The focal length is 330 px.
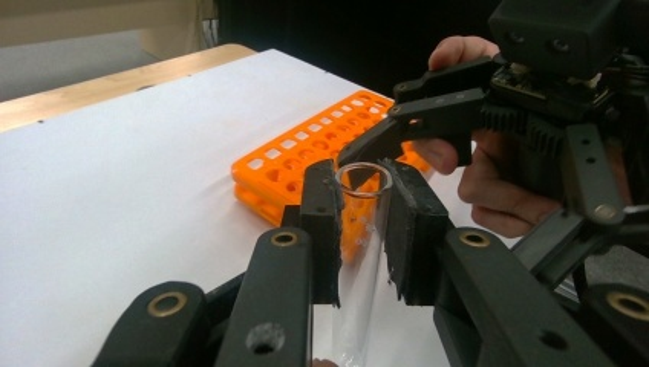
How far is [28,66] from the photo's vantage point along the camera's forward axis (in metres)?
1.656

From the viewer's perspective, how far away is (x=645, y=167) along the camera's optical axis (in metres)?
0.131

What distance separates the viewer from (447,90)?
0.186 metres

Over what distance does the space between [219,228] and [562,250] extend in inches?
9.97

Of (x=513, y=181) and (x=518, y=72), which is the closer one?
(x=518, y=72)

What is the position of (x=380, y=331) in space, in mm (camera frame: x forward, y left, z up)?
(248, -42, -110)

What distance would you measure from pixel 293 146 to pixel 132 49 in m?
2.144

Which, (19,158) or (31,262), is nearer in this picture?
(31,262)

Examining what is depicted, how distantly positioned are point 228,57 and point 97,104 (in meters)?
0.277

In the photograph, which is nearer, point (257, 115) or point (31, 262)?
point (31, 262)

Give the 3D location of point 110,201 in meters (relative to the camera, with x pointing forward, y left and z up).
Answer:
(0.299, 0.193, -0.016)

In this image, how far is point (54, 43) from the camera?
1886 millimetres

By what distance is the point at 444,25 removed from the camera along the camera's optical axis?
3.047ft

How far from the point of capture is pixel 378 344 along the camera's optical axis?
0.240m

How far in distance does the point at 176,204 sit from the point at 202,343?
274 millimetres

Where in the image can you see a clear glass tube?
[360, 253]

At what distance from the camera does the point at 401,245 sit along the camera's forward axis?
0.278 feet

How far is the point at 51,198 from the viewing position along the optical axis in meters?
0.290
